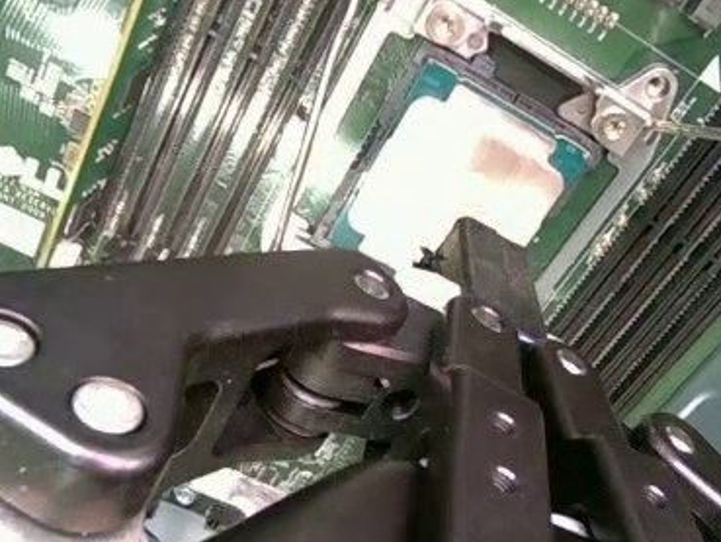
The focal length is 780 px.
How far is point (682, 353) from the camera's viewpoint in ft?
0.698

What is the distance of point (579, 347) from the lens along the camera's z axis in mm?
214

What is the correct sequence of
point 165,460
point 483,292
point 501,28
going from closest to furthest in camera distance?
1. point 165,460
2. point 483,292
3. point 501,28

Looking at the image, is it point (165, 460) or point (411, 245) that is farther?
point (411, 245)

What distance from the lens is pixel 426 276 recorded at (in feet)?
0.469

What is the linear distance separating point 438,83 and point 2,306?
0.126 metres

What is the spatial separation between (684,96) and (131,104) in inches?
5.08

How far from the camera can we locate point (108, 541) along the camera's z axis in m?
0.070

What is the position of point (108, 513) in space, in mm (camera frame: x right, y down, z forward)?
(-22, 21, 69)

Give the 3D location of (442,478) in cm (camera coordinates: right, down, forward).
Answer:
(0.8, 2.1, 7.7)

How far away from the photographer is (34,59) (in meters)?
0.191

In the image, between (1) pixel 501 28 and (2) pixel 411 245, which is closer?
(1) pixel 501 28

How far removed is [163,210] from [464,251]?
88mm

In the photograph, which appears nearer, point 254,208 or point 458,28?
point 458,28

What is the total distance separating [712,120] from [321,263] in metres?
0.120

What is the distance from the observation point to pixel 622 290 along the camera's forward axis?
20.6 cm

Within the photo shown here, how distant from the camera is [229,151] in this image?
19.5 cm

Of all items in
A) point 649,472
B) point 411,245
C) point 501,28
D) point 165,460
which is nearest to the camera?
point 165,460

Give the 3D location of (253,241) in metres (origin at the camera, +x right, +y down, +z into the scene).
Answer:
(-0.028, -0.007, 0.208)

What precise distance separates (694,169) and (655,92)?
22mm

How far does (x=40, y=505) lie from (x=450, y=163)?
0.137 metres

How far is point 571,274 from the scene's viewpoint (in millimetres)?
205

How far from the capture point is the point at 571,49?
0.179m
